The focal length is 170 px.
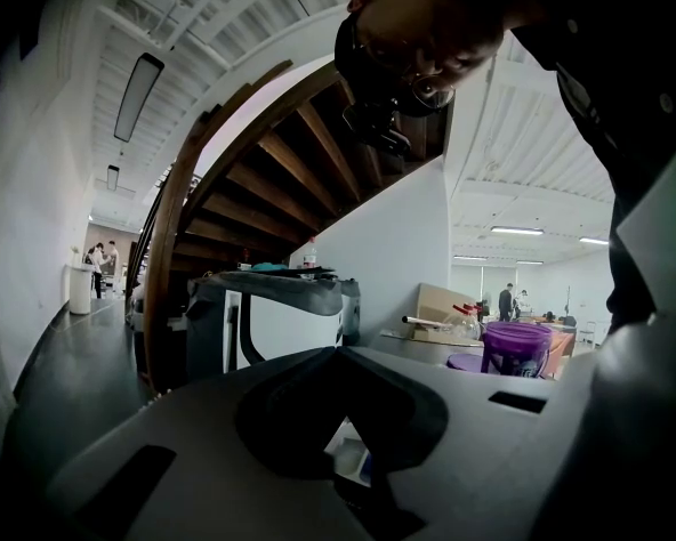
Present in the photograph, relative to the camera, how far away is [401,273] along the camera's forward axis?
160.4 cm

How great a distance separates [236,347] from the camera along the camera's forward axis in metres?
0.507

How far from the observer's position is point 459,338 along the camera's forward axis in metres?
0.813

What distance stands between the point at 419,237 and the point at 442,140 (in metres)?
1.018

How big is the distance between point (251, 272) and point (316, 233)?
48.62 inches

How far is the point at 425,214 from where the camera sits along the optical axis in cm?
154.2

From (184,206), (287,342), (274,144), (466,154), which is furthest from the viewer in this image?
(466,154)

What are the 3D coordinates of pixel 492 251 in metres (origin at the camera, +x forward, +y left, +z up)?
(3.940, -4.383, 0.487)

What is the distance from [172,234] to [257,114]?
0.971 m

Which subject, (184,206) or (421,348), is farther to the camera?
(184,206)

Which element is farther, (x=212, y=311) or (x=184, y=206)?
(x=184, y=206)

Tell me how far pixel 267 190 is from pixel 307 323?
1023 millimetres

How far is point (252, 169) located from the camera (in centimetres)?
95.2

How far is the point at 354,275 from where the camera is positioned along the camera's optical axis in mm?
1750

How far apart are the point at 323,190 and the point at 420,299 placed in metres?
1.288

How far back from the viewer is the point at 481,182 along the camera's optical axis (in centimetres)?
181.2

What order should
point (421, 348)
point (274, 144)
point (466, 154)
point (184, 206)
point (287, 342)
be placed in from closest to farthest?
1. point (287, 342)
2. point (421, 348)
3. point (274, 144)
4. point (184, 206)
5. point (466, 154)

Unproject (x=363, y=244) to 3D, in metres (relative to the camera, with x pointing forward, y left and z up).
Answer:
(1.725, -0.261, 0.260)

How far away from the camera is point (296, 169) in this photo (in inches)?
41.02

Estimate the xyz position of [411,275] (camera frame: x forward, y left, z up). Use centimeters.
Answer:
(157.4, -70.1, -5.3)

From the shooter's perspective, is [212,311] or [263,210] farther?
[263,210]

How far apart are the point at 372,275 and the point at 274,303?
1288mm

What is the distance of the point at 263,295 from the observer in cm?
52.8
